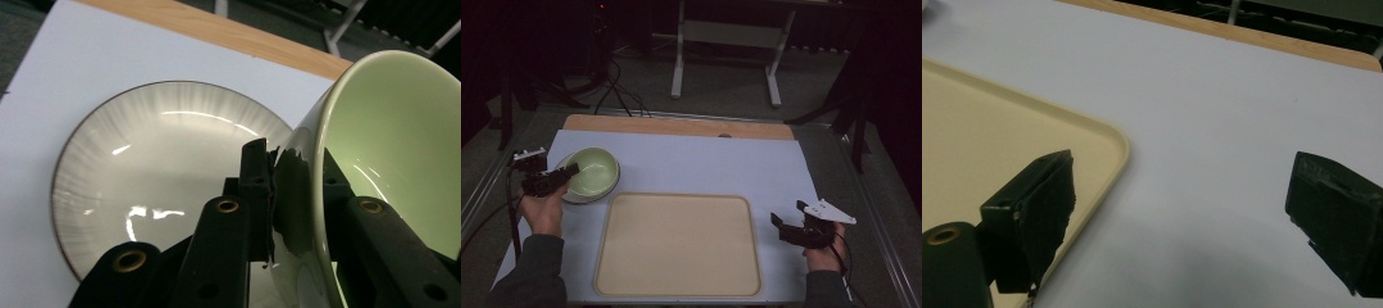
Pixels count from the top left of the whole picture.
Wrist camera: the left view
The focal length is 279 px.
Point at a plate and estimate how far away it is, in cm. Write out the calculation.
Position in the image: (151, 173)
Opposite edges: (62, 253), (225, 89)
Size in pixels = sqrt((225 - 62)**2 + (253 - 89)**2) = 231 px
True size ~ 16.1 cm
Depth = focal length * true size / size in pixels = 279 * 16.1 / 231 = 19.4 cm
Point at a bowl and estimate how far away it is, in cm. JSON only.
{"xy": [401, 173], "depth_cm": 18.0}
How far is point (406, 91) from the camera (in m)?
0.15
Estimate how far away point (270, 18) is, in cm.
163.6
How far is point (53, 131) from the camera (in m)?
0.19
